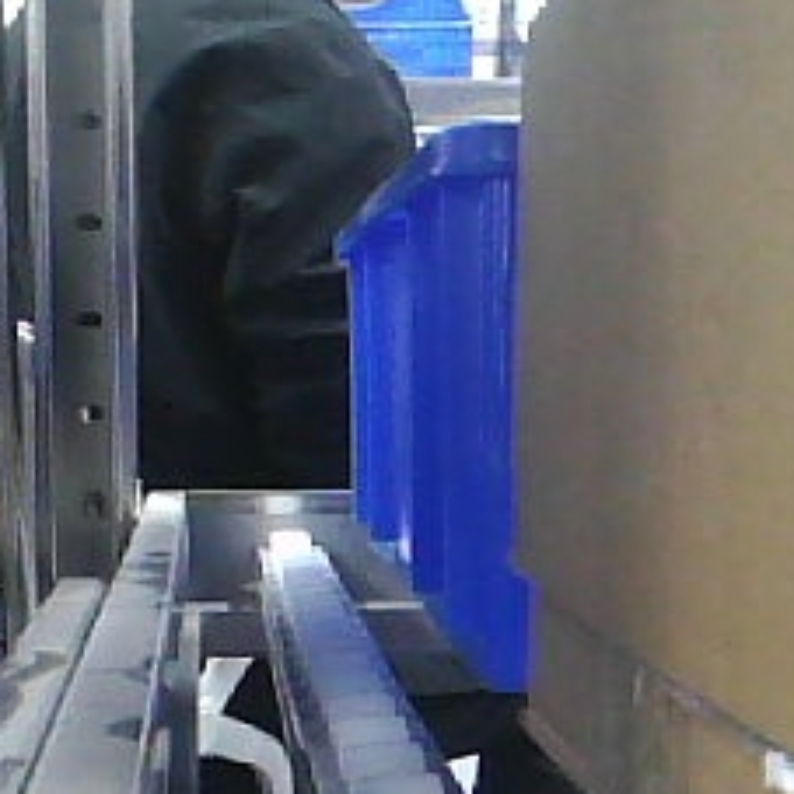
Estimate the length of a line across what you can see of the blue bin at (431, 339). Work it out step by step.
True size ≈ 16.7 cm
Opposite edges: (427, 146), (438, 618)
Size in the image = sqrt((438 - 427)^2 + (618 - 146)^2) = 472 px
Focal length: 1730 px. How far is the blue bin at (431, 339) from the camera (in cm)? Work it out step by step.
Distance = focal length * true size / size in the image = 1730 * 16.7 / 472 = 61.2 cm
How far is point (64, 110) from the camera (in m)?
0.853
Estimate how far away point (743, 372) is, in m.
0.284
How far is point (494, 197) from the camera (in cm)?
56.0
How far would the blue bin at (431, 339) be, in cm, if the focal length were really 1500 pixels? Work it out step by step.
Distance = focal length * true size / size in the image = 1500 * 16.7 / 472 = 53.1 cm
